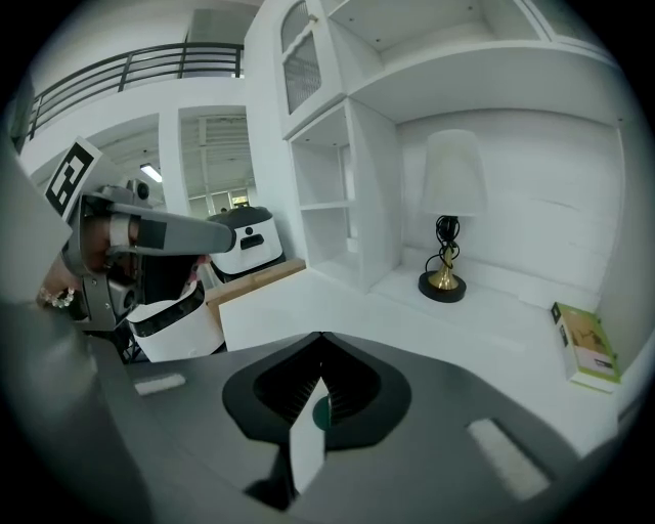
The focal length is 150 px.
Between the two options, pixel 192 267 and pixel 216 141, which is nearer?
pixel 192 267

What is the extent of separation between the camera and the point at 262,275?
2.745 ft

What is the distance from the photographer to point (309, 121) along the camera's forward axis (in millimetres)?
349

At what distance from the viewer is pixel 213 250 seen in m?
0.110

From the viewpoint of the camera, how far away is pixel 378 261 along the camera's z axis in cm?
43.5

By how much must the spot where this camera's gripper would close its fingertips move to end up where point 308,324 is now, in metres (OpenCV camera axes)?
(-0.030, 0.104, 0.235)

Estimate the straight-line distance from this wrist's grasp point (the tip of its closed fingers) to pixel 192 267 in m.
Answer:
0.130

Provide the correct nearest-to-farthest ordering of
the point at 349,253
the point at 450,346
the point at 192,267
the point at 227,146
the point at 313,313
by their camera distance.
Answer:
1. the point at 192,267
2. the point at 450,346
3. the point at 313,313
4. the point at 349,253
5. the point at 227,146

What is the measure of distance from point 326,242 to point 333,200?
0.178 metres

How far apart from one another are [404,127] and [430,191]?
0.294 m

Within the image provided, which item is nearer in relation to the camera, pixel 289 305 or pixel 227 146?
pixel 289 305

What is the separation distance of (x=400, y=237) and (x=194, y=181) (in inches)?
194.95

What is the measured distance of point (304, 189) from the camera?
530 millimetres

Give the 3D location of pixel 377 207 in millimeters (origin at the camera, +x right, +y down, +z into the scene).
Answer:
(137, -130, 378)

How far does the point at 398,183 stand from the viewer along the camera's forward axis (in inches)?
16.84

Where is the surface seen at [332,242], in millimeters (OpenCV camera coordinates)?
(33, -66, 662)

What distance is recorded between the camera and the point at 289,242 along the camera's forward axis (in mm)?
1315

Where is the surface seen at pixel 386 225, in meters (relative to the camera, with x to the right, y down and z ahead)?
(0.180, -0.092, 0.426)

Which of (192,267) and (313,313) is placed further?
(313,313)

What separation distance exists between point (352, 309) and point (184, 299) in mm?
931

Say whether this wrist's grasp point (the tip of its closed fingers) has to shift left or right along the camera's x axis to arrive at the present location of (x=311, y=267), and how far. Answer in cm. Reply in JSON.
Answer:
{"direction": "left", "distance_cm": 4.4}

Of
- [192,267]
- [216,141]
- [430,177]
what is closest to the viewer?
[192,267]

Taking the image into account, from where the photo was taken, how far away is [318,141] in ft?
1.574

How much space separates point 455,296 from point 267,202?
1581mm

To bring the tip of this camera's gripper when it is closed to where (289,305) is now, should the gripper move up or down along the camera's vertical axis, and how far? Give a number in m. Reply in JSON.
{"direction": "down", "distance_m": 0.083}

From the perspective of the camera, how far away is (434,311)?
306 millimetres

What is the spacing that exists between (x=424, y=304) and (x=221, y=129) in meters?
3.171
